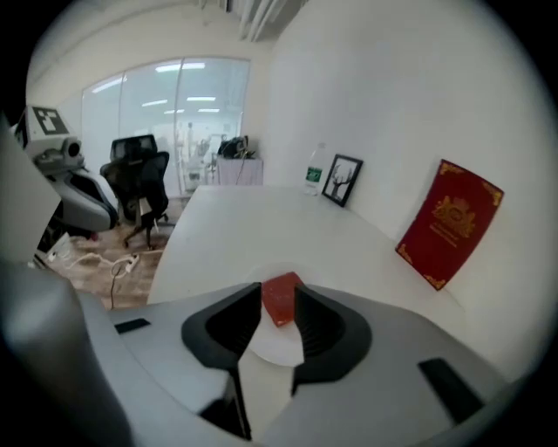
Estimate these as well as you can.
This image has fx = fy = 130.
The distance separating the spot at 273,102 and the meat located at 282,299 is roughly 71.2 inches.
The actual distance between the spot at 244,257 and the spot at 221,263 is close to 1.6 inches.
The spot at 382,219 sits 15.0 inches from the camera.
